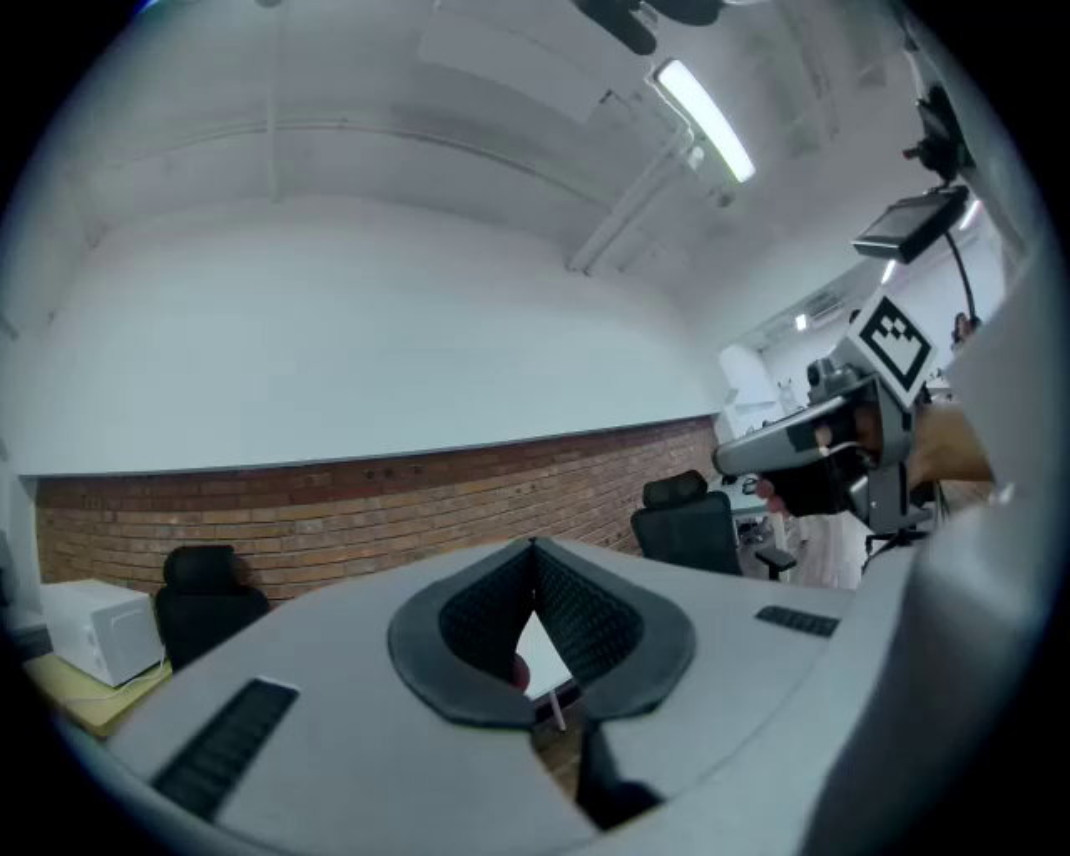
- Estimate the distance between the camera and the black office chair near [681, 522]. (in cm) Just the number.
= 110.4
